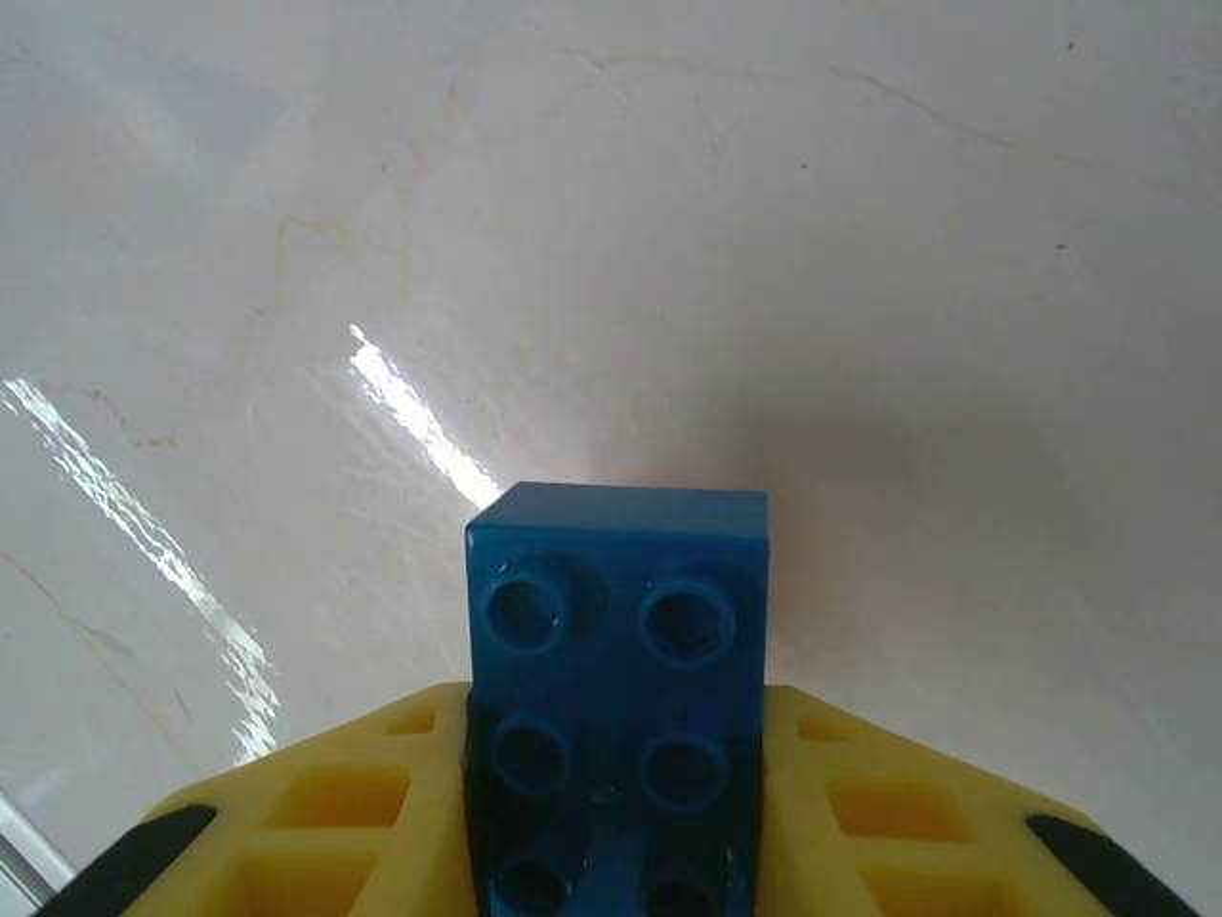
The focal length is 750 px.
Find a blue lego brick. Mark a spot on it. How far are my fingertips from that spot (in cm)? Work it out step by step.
Where the fingertips would meet: at (618, 727), depth ~ 9.4 cm
Blue lego brick: at (621, 597), depth ~ 7.5 cm
Ahead = object depth - fingertip depth = 7.5 - 9.4 = -1.9 cm
Right of the fingertips ~ 0.0 cm
Down from the fingertips ~ -2.0 cm
Distance = sqrt(ahead**2 + right**2 + down**2) = sqrt((-1.9)**2 + 0.0**2 + (-2.0)**2) = 2.8 cm
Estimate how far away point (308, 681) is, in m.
0.159
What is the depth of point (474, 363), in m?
0.135
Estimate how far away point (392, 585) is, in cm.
14.9
